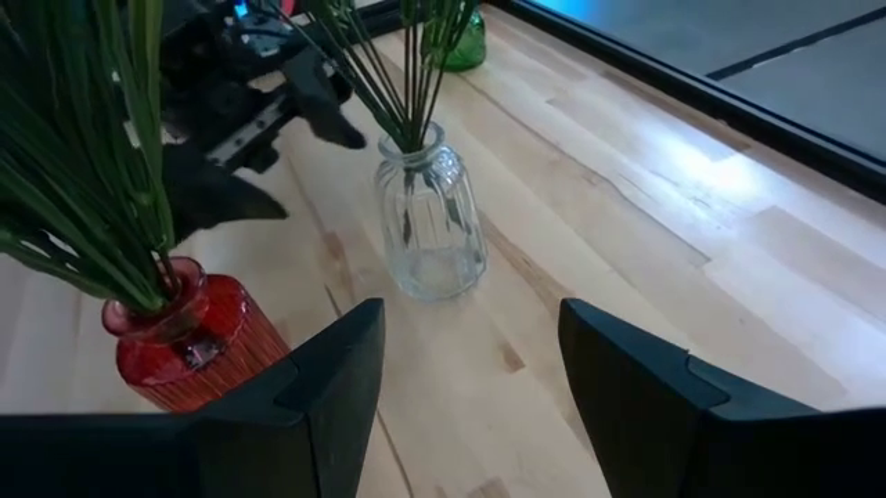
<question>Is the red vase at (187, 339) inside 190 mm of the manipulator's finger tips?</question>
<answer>Yes</answer>
